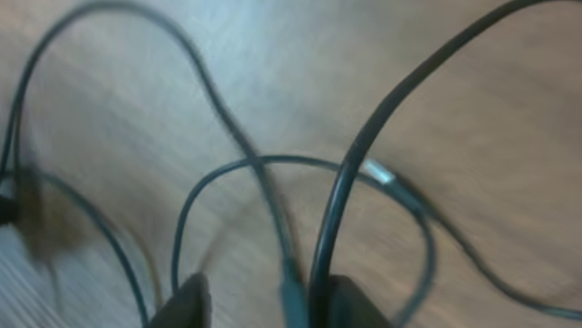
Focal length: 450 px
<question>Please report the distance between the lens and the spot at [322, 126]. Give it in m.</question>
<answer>0.23m</answer>
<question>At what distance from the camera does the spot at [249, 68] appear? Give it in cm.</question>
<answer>24cm</answer>
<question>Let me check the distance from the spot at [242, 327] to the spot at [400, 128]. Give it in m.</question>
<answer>0.13m</answer>
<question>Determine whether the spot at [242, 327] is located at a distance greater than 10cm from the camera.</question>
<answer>Yes</answer>
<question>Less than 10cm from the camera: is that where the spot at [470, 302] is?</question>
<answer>No</answer>
